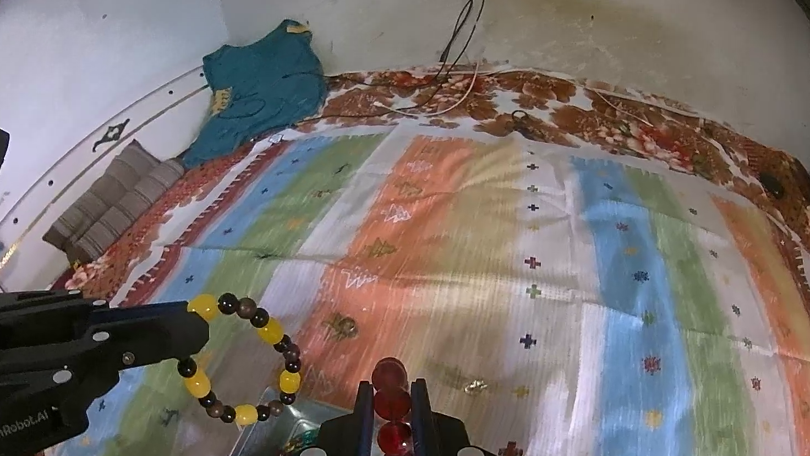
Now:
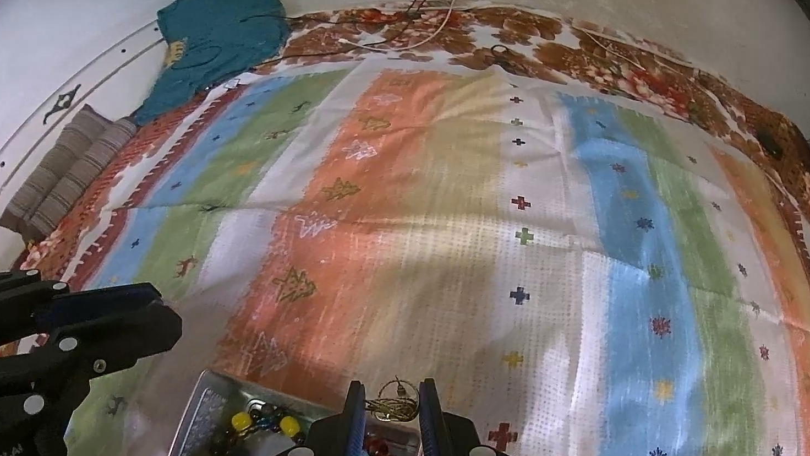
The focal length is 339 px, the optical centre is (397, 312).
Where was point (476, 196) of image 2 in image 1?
[494, 257]
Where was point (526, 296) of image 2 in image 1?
[533, 342]
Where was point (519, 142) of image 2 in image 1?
[534, 207]
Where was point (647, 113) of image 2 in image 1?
[653, 170]
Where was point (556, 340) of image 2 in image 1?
[557, 377]
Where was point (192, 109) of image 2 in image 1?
[239, 159]
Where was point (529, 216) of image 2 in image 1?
[539, 273]
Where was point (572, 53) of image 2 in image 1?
[585, 115]
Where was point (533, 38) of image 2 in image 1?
[550, 102]
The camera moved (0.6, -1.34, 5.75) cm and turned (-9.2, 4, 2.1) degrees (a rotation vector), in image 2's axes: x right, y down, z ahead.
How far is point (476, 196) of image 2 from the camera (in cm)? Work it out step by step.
In image 1: (494, 257)
Lens distortion: small
With the camera's turn undone = (494, 257) rotated by (9.2, -4, -2.1) degrees = (469, 197)
Shift in x = 469 - 476 = -7 px, too small to triangulate
Depth ~ 31.7 cm
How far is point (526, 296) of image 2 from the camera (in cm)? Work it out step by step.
In image 1: (533, 342)
Lens distortion: too large to triangulate
Depth ~ 26.0 cm
